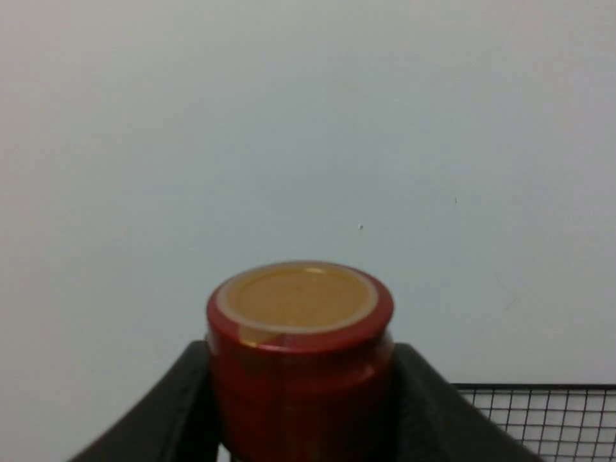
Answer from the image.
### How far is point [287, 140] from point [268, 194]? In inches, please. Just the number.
1.4

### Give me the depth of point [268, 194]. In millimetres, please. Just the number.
362

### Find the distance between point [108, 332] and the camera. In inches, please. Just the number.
15.2

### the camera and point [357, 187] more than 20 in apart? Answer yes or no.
no

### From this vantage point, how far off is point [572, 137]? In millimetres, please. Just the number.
355

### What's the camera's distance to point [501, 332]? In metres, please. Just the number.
0.393

